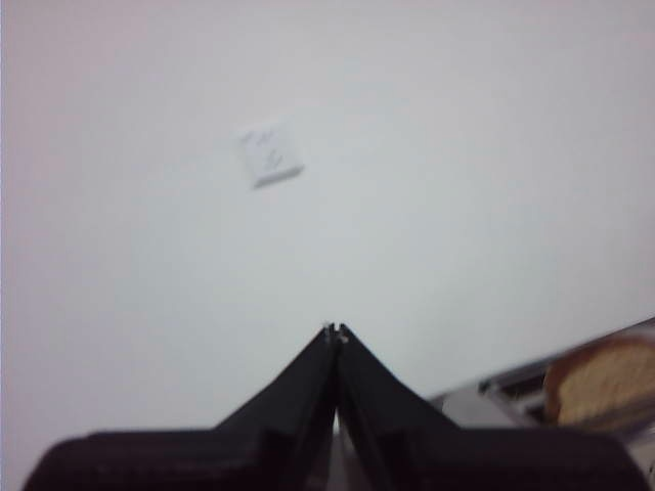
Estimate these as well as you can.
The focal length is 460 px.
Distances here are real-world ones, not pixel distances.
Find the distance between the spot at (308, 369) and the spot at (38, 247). Around 739 millimetres.
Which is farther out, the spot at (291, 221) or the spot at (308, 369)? The spot at (291, 221).
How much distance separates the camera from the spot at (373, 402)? Around 87 millimetres.
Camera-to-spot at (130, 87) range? Around 707 millimetres.
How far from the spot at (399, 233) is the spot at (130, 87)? Around 475 millimetres.
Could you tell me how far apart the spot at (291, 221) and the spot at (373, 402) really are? Around 670 millimetres.
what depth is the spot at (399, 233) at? Around 767 millimetres.
